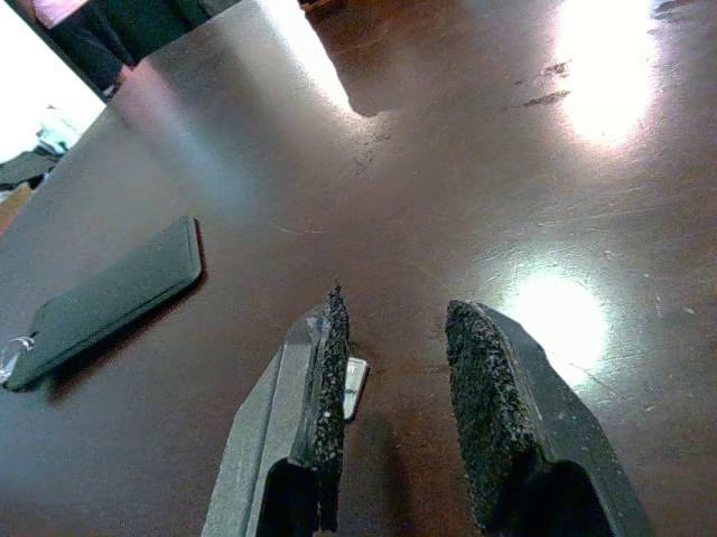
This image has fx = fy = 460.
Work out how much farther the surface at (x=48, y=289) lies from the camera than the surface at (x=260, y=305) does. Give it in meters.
About 0.110 metres

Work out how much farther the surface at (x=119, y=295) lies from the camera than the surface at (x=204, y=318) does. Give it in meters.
About 0.034 metres

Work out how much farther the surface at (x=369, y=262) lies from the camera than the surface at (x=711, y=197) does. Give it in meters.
About 0.047 metres

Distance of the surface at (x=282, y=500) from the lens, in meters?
About 0.067 metres

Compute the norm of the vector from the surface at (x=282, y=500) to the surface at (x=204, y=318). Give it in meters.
About 0.137 metres

